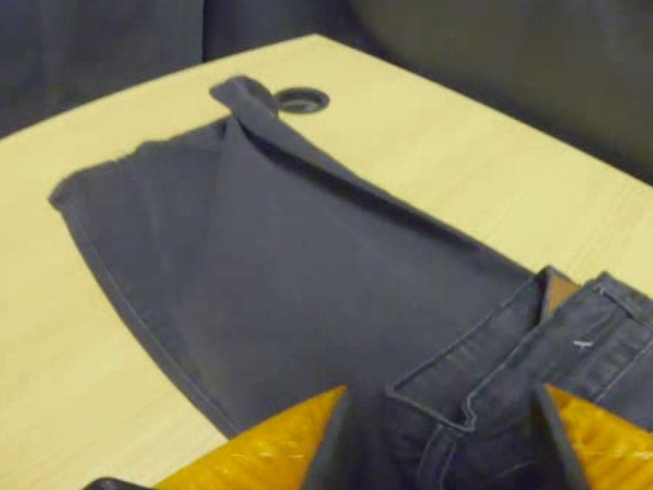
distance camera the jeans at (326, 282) About 0.248 m from the camera.
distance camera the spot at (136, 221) About 0.287 m from the camera.
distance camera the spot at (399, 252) About 0.262 m from the camera.
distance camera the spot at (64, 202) About 0.302 m from the camera.
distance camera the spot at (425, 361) About 0.203 m from the camera.
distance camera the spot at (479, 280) About 0.243 m from the camera.
